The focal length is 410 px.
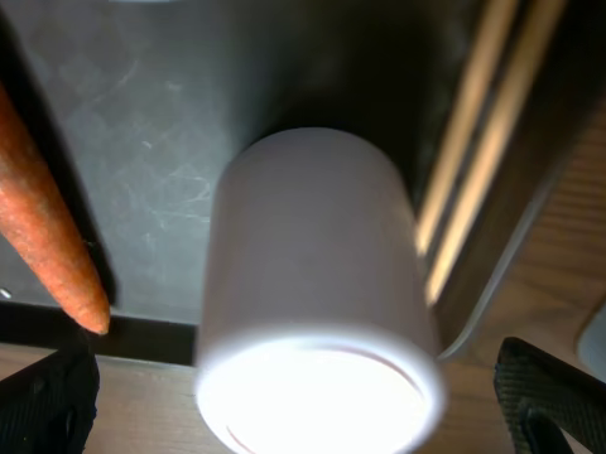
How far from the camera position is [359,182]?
0.409 ft

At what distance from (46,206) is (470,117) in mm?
151

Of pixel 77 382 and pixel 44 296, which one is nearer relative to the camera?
pixel 77 382

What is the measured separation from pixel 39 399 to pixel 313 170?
8.8cm

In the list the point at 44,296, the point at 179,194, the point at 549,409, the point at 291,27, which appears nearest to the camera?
the point at 549,409

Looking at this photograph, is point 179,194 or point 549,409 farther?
point 179,194

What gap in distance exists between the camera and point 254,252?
10.6cm

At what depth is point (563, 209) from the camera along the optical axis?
6.45 inches

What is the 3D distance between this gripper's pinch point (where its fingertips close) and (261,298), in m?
0.019

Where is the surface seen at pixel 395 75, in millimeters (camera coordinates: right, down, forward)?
(30, -50, 135)

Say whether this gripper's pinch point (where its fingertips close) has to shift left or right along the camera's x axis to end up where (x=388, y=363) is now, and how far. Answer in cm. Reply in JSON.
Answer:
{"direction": "right", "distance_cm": 2.2}

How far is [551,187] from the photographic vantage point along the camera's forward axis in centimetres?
15.8

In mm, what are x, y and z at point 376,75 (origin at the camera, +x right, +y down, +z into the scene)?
(24, -50, 135)

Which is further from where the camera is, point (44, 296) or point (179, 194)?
point (44, 296)

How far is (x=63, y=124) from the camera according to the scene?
140 millimetres

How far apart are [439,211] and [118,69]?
0.126 m

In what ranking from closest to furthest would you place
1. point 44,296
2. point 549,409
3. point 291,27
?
point 549,409
point 291,27
point 44,296

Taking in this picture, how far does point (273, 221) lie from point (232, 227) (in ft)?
0.046

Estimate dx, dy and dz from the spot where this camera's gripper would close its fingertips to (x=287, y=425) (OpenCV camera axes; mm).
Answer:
(0, 13, 2)

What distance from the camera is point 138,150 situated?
0.146 meters

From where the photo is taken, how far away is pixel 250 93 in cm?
13.7

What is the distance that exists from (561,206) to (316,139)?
10.2 cm

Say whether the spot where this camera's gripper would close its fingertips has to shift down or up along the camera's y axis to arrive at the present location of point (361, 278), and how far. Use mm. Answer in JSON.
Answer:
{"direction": "up", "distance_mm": 22}

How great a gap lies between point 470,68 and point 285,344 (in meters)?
0.107

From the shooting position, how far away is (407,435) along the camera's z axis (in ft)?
0.324

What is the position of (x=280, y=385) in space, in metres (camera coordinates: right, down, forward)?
(-0.005, 0.035, 0.091)

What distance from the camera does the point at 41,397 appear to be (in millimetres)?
73
